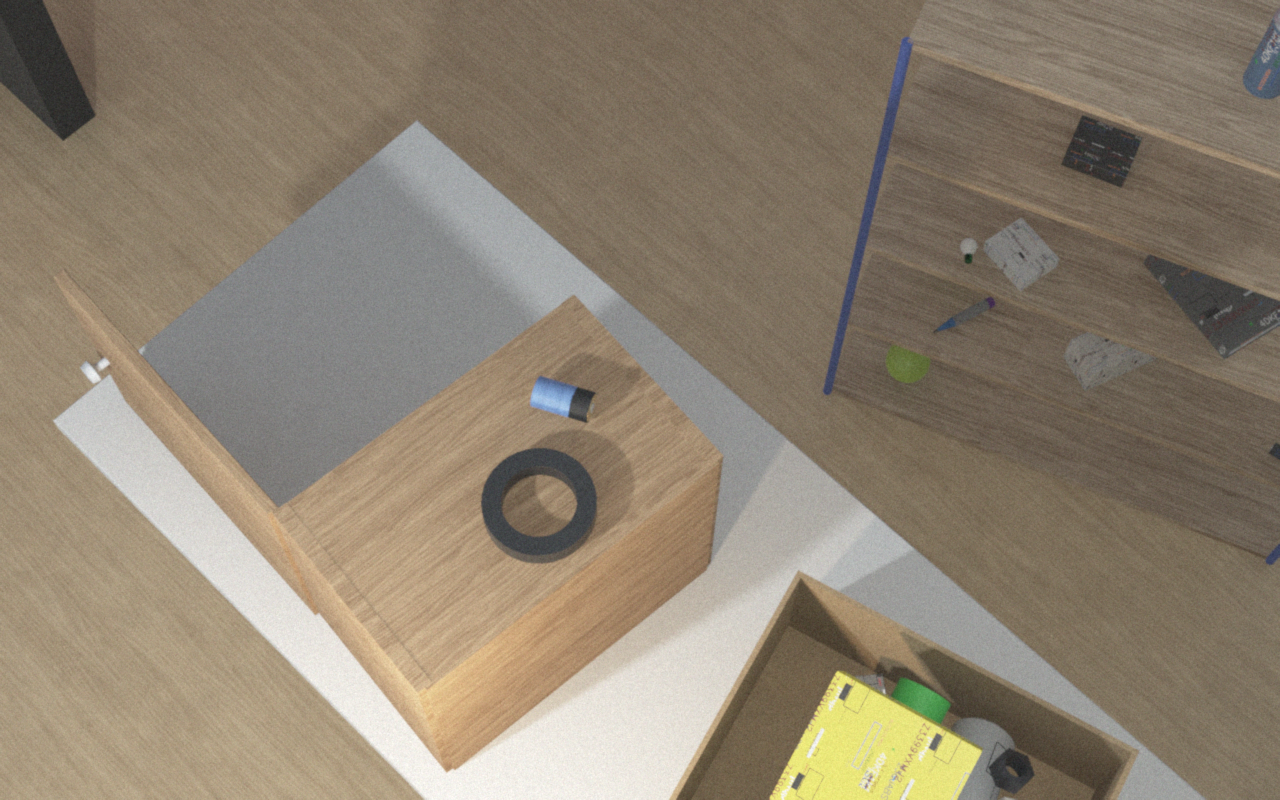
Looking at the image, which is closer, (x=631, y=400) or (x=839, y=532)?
(x=631, y=400)

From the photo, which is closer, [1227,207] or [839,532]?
[839,532]

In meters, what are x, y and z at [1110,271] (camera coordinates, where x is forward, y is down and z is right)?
(2.819, -0.194, 0.712)

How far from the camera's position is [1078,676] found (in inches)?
121.97

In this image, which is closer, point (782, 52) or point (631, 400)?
point (631, 400)

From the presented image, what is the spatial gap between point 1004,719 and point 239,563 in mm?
899

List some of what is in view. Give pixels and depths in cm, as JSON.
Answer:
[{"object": "battery", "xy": [563, 399], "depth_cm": 189.9}]

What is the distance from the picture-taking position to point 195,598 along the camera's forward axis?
10.319 ft

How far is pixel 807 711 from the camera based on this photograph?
2.122 meters

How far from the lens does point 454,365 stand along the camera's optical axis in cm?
230.7

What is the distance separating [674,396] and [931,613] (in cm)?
40.8

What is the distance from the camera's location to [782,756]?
2.100 metres

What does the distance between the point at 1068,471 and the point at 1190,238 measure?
2.531 ft

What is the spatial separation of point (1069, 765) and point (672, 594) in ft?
1.590

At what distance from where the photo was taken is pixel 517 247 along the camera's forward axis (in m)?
2.378

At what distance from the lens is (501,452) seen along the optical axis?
75.11 inches

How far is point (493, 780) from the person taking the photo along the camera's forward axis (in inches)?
82.24

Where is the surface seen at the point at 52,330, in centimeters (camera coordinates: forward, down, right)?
(335.7, -12.5, -105.8)
